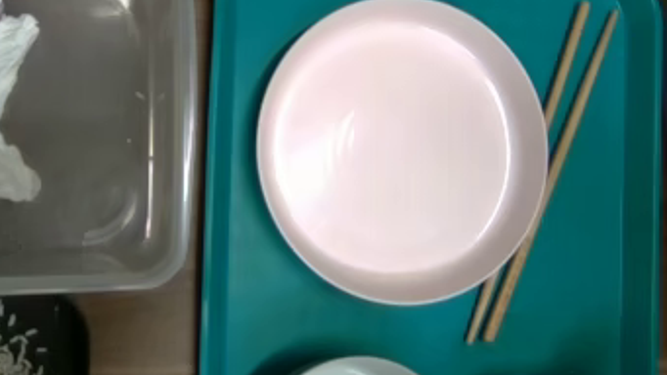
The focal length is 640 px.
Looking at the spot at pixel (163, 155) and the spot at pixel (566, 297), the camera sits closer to the spot at pixel (163, 155).
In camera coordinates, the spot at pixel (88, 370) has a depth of 35.0 cm.
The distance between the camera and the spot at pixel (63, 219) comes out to 34.8 cm.
